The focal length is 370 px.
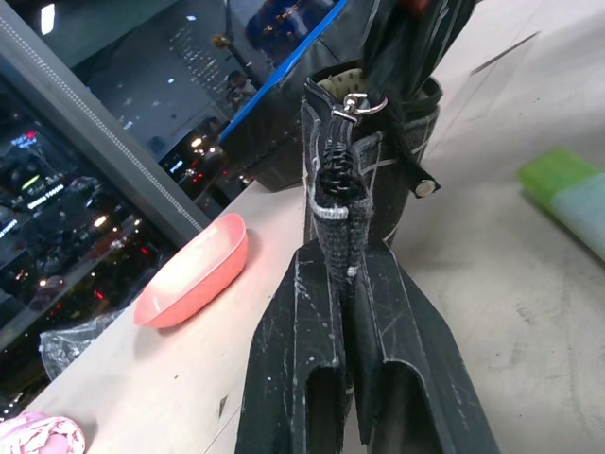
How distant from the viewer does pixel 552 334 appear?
13.4 cm

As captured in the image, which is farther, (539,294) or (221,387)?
(221,387)

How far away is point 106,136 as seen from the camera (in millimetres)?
748

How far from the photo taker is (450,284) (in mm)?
182

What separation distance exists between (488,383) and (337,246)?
0.102 meters

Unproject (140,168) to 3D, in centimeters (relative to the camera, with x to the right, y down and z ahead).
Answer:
(-33.8, -13.4, 77.5)

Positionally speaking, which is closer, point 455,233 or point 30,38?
point 455,233

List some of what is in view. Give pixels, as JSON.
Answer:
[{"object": "grid pouch", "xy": [374, 181]}]

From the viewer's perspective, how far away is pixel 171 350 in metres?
0.340

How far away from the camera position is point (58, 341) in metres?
0.760

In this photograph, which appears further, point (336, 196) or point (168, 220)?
point (168, 220)

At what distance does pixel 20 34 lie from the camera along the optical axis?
654 mm

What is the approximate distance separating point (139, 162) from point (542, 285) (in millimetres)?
777

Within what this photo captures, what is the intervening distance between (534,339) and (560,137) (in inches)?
5.37

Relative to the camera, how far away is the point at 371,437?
6.6cm

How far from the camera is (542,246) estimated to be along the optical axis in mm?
165

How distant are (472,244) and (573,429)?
0.321 feet

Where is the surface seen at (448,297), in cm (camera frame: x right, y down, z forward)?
(6.7, 3.0, 17.7)
